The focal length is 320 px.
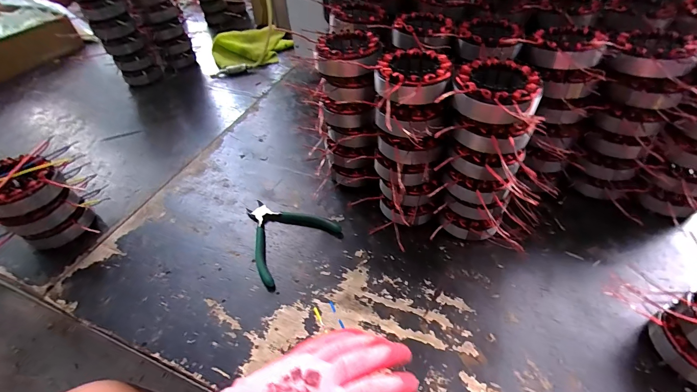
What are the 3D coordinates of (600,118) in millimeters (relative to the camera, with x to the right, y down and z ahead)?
(342, -106, 441)

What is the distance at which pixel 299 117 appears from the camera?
2.295 ft

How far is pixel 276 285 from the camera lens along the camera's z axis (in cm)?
43.1

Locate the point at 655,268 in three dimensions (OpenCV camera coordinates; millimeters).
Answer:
(408, 96, 431)

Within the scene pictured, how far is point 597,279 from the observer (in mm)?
422

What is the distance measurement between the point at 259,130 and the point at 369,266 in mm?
376

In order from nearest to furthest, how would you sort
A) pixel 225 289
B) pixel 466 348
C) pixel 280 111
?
pixel 466 348, pixel 225 289, pixel 280 111

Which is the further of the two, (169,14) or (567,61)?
(169,14)

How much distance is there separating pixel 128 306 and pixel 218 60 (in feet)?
2.246

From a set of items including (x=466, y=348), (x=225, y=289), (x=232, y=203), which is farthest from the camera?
(x=232, y=203)

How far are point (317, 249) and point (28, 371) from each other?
1.113 metres

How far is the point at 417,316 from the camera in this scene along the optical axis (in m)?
0.397

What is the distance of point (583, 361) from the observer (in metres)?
0.358

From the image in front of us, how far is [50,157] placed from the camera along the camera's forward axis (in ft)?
1.463

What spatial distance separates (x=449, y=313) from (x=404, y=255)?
9.7 cm

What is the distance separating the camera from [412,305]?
0.408 metres

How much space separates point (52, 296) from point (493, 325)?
0.558 m

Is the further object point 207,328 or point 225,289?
point 225,289

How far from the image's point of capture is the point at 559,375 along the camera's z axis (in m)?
0.346

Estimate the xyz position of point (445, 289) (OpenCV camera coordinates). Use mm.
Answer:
(126, 121, 422)

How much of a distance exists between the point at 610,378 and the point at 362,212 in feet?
1.148

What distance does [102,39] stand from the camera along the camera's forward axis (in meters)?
0.686

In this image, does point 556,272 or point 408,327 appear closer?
point 408,327
